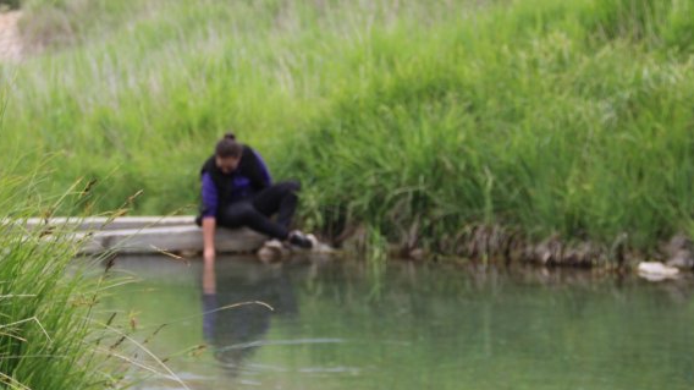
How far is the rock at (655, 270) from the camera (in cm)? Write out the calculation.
Edge pixels: (636, 270), (680, 272)
Actual span ~ 34.4 cm
Apparent span = sqrt((680 - 636)**2 + (272 - 270)**2) = 44 px
Focal length ~ 1470 px
Distance from the camera = focal length * actual span / apparent span = 1470 * 34.4 / 44 = 1149.3 cm
